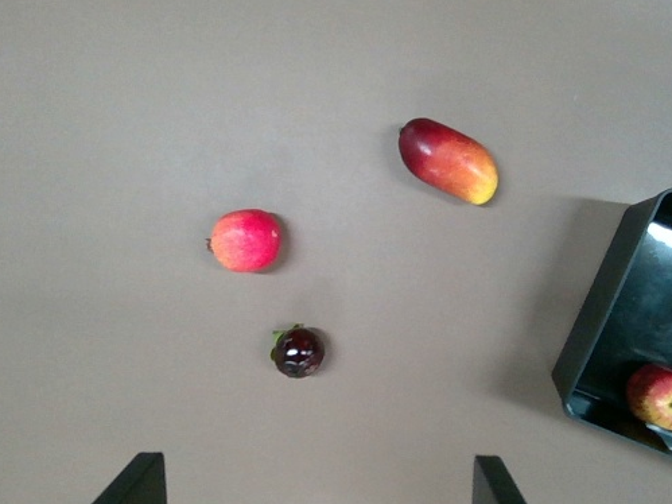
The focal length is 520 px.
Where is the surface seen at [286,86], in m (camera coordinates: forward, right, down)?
(0.637, -0.059, -0.196)

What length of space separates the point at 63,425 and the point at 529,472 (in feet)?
2.035

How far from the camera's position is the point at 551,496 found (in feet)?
1.982

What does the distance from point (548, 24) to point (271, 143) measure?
1.120ft

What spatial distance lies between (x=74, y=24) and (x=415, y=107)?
1.452ft

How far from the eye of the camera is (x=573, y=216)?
0.588 metres

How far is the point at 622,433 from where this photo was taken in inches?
19.93

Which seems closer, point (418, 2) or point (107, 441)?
point (418, 2)

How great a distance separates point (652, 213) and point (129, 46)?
623 mm

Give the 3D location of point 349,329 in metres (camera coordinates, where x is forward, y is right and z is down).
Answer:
(0.638, 0.017, 0.096)

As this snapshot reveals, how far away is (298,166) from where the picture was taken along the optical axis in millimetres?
639

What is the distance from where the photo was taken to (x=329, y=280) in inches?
25.16

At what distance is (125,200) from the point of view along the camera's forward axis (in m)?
0.680

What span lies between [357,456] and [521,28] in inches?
21.27

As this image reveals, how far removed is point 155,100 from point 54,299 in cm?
29.8

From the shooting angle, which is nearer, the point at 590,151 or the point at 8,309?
the point at 590,151

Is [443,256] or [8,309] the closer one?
[443,256]

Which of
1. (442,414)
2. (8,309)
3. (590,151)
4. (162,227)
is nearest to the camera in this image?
(590,151)

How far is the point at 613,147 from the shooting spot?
577 millimetres

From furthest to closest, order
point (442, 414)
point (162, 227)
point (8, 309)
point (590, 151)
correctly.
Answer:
1. point (8, 309)
2. point (162, 227)
3. point (442, 414)
4. point (590, 151)

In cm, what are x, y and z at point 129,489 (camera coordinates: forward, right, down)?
(12.5, -5.0, 5.8)

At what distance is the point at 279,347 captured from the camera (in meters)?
0.612

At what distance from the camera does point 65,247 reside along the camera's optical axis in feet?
2.292
